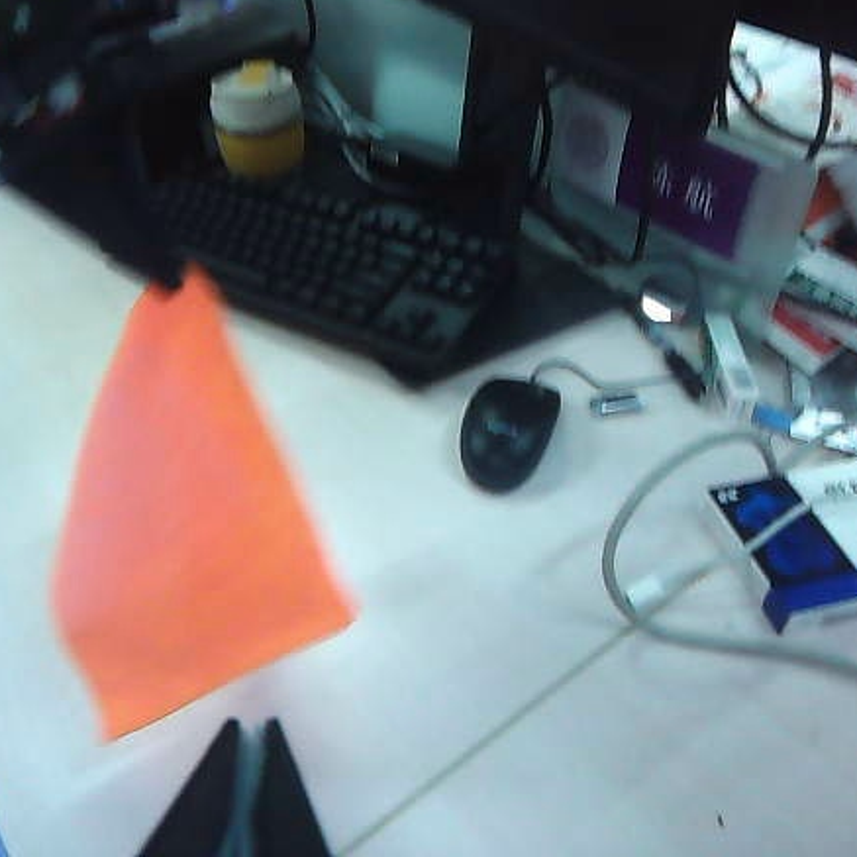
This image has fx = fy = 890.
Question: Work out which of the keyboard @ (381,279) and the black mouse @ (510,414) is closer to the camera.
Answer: the black mouse

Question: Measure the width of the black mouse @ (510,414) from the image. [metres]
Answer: ~0.059 m

